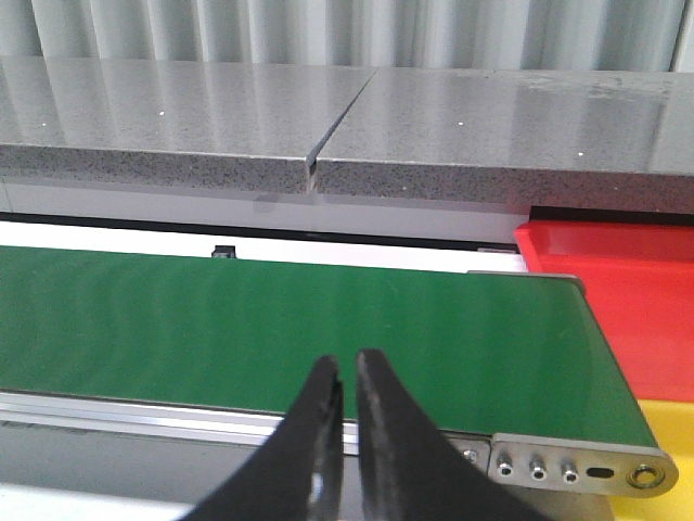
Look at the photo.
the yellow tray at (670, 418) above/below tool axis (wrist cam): 13.6 cm down.
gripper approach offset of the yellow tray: 16.8 cm.
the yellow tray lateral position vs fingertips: 19.0 cm to the right.
